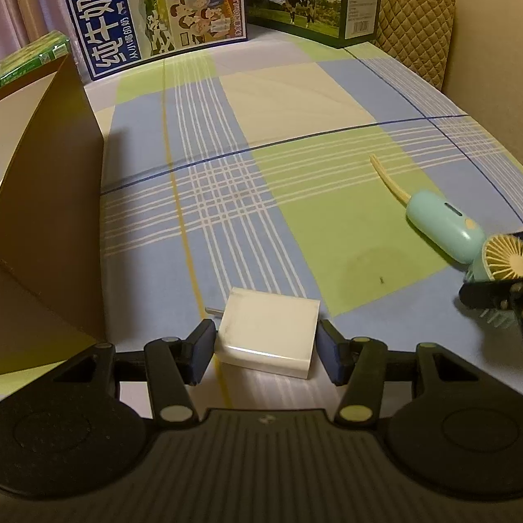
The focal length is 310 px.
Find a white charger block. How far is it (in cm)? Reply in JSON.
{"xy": [266, 332], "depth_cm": 15.0}
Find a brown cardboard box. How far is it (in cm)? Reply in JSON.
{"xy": [26, 298], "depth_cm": 10.6}
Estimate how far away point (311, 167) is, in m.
0.263
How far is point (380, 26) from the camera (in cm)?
55.1
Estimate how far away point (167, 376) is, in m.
0.076
